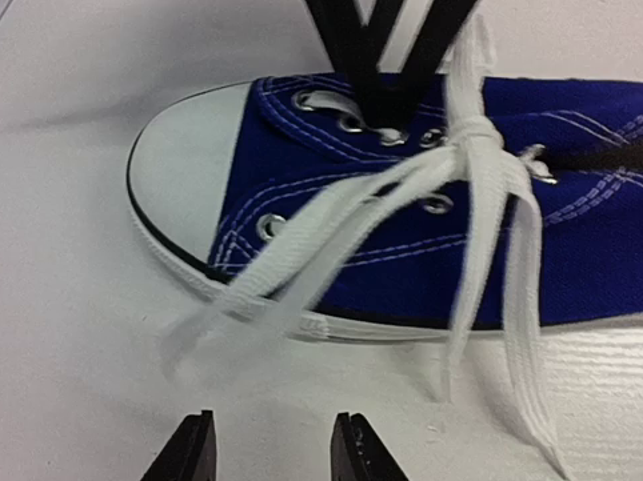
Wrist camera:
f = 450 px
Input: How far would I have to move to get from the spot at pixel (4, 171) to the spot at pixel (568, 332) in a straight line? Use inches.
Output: 12.7
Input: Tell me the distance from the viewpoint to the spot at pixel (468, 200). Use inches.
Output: 5.0
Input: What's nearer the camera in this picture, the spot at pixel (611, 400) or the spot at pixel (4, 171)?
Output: spot at pixel (611, 400)
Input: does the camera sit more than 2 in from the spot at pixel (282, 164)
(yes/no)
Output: yes
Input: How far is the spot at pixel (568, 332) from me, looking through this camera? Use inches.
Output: 5.5
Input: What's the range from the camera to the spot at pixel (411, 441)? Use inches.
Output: 5.6
